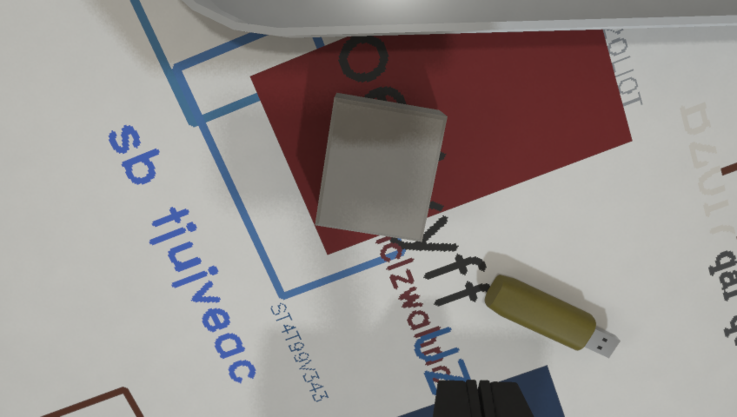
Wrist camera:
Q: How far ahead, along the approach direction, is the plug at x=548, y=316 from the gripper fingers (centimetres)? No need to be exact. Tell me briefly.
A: The plug at x=548, y=316 is 6 centimetres ahead.
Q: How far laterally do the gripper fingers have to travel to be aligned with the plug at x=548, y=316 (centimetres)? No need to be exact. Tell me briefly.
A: 4 centimetres right, approximately.
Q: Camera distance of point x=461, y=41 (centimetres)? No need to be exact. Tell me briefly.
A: The camera is 19 centimetres from point x=461, y=41.
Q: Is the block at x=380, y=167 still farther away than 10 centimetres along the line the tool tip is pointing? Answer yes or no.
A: No.
